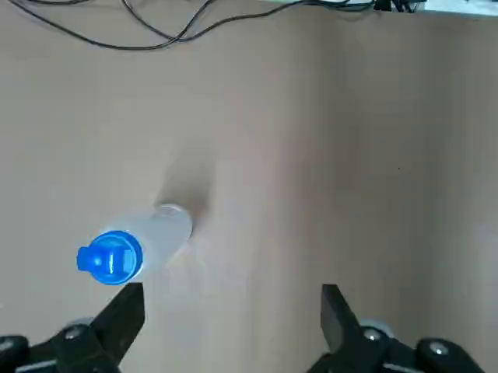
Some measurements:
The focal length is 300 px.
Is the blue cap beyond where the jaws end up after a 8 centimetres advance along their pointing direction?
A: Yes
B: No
A
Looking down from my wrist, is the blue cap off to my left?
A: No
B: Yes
B
